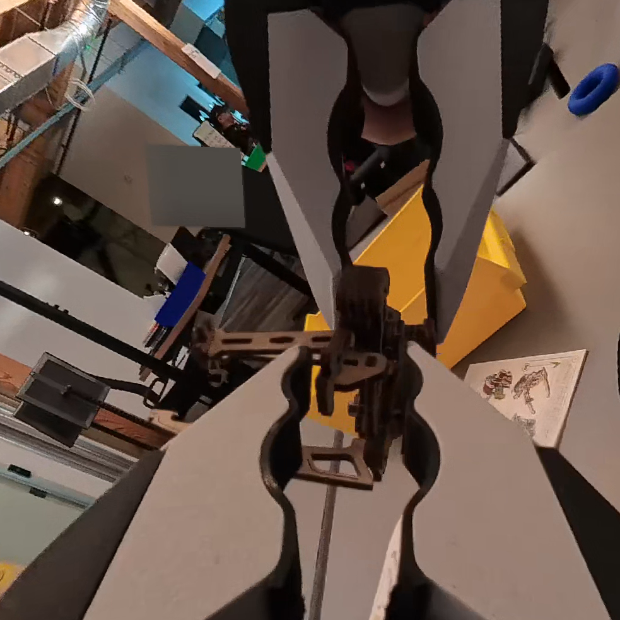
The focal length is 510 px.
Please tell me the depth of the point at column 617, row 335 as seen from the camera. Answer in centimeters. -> 38.5 cm
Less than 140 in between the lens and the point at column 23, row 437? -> nope
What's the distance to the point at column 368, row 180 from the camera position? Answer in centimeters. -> 114.2 cm
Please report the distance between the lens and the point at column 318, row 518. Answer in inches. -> 24.1 in
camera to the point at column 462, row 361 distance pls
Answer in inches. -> 21.4 in
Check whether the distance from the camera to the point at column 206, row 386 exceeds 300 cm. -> nope
